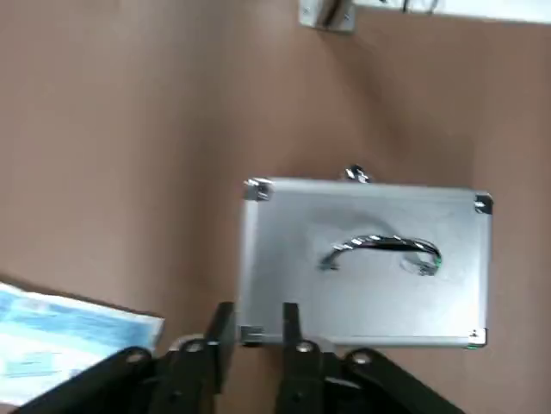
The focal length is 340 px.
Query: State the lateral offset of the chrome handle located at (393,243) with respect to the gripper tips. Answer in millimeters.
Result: My estimate is 112 mm to the right.
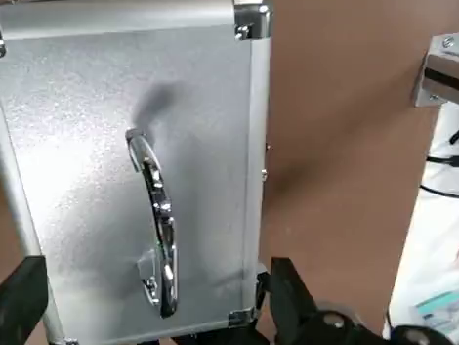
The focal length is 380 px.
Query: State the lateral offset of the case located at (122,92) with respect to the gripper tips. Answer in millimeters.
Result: My estimate is 23 mm to the left.
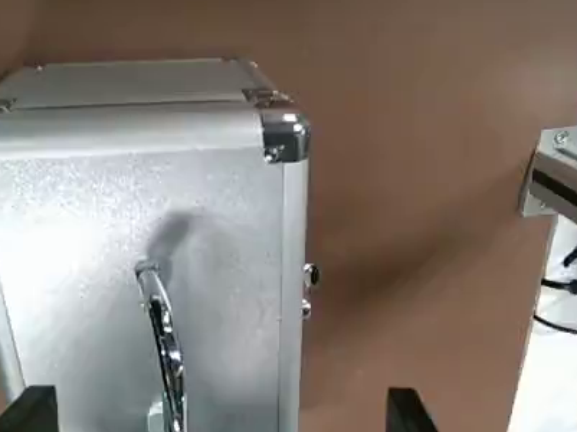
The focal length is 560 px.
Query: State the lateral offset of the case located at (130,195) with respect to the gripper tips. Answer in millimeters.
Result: My estimate is 48 mm to the left.
